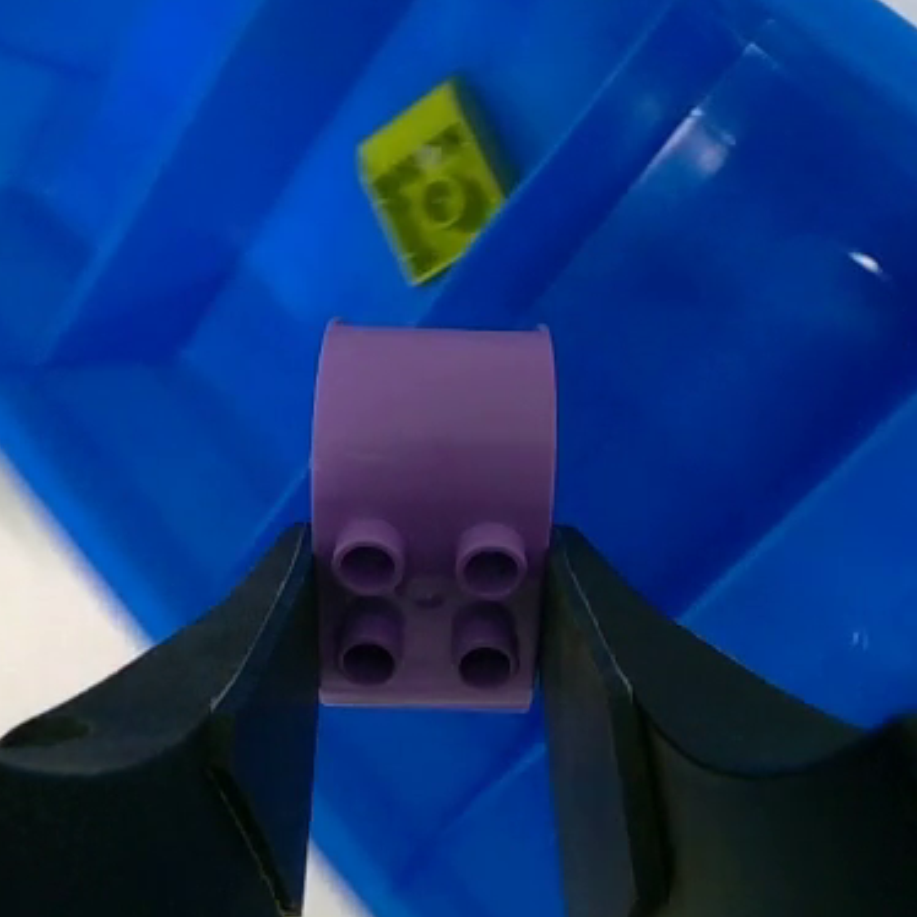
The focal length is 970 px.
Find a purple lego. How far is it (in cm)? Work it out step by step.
Location: (435, 425)
Edge pixels: (427, 705), (437, 332)
Span in pixels = sqrt((437 - 427)^2 + (705 - 332)^2) = 373 px
True span: about 5.2 cm
Depth = focal length * true span / span in pixels = 970 * 5.2 / 373 = 13.5 cm
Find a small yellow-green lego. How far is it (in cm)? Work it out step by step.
Location: (427, 167)
Edge pixels: (375, 209), (493, 155)
Span in pixels = sqrt((493 - 375)^2 + (209 - 155)^2) = 130 px
True span: about 3.3 cm
Depth = focal length * true span / span in pixels = 970 * 3.3 / 130 = 24.6 cm
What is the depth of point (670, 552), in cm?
24.9
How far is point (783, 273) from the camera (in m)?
0.228
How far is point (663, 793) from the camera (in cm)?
6.3
